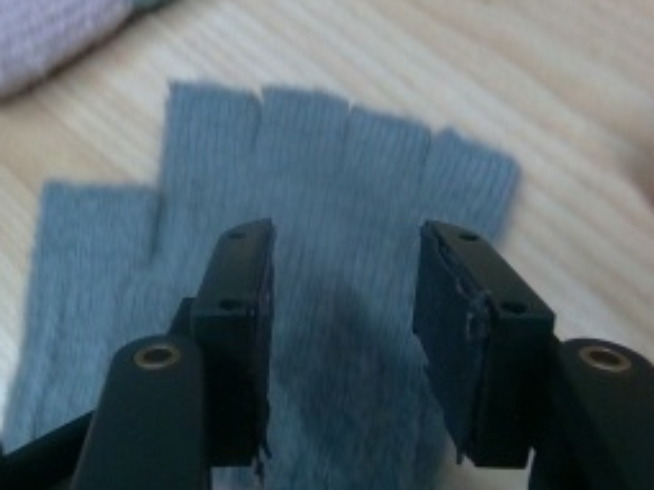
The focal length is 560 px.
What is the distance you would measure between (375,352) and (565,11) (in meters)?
0.130

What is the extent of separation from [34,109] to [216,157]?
0.192ft

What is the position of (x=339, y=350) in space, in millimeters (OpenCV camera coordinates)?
(2, 22, 116)

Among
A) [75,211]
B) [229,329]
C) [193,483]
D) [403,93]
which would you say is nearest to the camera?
[193,483]

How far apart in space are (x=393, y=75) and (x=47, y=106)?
0.332 ft

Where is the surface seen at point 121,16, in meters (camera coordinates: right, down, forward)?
(-0.060, -0.067, 0.159)

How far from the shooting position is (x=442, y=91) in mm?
164

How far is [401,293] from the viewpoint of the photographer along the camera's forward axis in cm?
12.3

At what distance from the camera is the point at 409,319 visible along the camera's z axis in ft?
0.400

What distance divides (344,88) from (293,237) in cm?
5.7

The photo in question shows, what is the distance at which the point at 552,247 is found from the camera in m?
0.146

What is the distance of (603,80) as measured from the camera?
16.8cm

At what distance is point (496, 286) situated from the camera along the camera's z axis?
0.078 metres

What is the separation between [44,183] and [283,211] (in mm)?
68

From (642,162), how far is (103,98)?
0.498 feet

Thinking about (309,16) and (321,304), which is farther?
(309,16)

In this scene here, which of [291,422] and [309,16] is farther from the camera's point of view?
[309,16]

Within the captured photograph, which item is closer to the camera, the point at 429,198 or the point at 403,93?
the point at 429,198

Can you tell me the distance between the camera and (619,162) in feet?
0.514

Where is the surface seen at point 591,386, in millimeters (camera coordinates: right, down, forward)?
(30, 16, 65)

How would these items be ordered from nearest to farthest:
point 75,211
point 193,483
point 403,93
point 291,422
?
point 193,483 < point 291,422 < point 75,211 < point 403,93

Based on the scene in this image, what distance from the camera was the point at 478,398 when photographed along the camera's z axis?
0.241 ft

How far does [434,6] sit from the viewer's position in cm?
17.6
